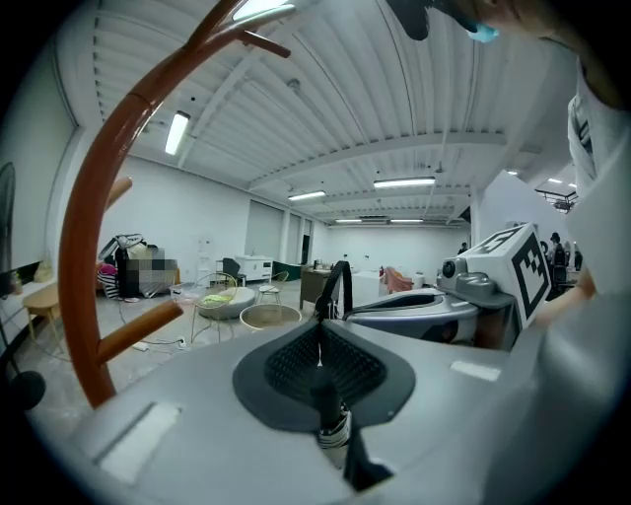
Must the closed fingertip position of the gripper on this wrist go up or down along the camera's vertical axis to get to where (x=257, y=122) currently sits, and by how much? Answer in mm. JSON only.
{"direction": "up", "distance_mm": 1793}

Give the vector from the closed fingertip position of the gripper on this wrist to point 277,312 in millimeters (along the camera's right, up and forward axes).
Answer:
(-479, -693, 1527)

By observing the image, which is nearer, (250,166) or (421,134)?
(421,134)

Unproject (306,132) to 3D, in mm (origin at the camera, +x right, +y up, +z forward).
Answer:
(-168, 1682, 1837)

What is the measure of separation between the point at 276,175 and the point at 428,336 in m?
3.530

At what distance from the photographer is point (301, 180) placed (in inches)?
134.67

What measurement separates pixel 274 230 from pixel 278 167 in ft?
7.609

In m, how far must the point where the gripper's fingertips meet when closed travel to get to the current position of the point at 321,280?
2.316

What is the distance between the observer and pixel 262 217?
4.361 m

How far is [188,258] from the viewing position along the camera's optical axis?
2.665 m

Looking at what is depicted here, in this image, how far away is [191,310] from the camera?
1.780 meters

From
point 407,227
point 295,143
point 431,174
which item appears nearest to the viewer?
point 295,143

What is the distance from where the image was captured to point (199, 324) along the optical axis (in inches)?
58.63

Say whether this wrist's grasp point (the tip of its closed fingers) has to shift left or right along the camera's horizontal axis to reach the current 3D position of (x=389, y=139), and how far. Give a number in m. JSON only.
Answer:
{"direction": "right", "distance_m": 1.040}

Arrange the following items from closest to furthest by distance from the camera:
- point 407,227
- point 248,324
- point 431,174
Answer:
point 248,324 < point 431,174 < point 407,227

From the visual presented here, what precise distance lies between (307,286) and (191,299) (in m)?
2.009

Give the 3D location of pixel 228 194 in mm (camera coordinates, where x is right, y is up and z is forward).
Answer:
(-2288, 1379, 3362)

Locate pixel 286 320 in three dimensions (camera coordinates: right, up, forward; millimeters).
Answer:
(-354, -811, 1573)

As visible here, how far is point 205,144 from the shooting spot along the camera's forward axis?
1.840 m

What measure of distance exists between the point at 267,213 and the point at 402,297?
481.0 centimetres

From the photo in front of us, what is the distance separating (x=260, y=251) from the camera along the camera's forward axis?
14.296ft

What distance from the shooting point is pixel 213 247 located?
10.267ft

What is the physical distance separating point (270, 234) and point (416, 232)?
4938mm

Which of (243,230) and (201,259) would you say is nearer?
(201,259)

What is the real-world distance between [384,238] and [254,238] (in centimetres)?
442.2

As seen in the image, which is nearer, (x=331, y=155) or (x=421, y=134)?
(x=421, y=134)

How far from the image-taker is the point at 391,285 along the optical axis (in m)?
3.343
